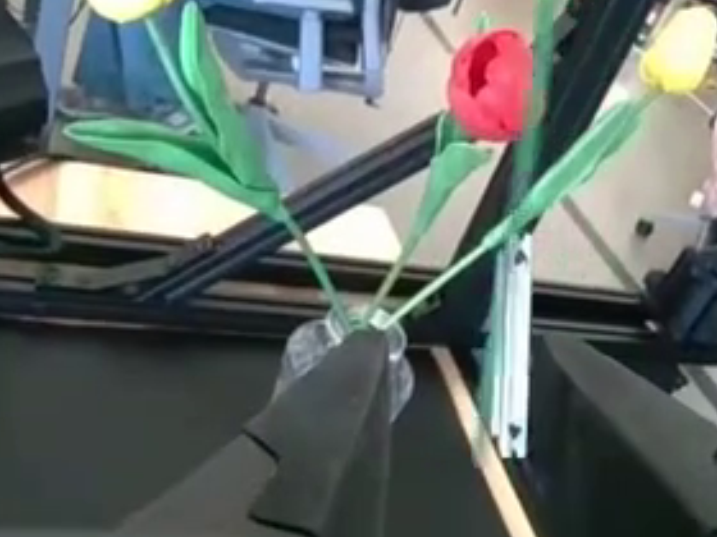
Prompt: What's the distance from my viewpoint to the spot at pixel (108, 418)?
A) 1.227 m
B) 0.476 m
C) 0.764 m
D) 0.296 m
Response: B) 0.476 m

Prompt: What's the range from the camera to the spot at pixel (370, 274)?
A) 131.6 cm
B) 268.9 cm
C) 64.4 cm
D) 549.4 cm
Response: C) 64.4 cm

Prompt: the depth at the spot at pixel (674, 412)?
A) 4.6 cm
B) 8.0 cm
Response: B) 8.0 cm

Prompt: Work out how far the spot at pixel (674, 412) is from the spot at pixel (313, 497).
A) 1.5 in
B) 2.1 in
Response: A) 1.5 in

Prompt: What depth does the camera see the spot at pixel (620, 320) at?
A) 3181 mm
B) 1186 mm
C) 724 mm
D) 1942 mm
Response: C) 724 mm

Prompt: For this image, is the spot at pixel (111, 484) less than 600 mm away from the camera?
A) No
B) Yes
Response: B) Yes

